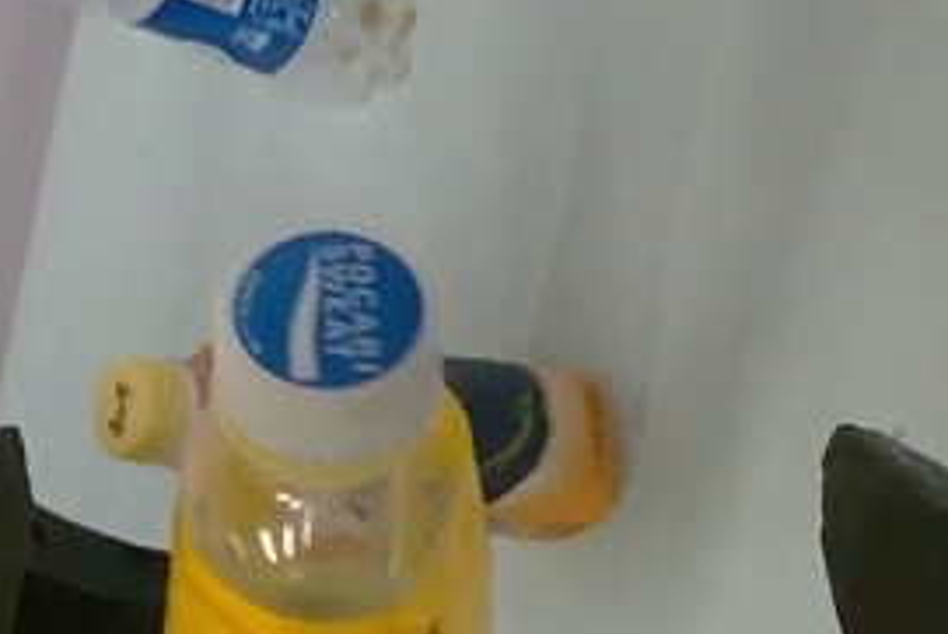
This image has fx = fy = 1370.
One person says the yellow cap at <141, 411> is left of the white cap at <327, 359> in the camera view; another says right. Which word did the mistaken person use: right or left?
right
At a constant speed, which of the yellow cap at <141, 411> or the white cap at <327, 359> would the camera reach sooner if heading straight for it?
the white cap
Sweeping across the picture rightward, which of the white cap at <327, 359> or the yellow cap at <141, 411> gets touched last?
the white cap
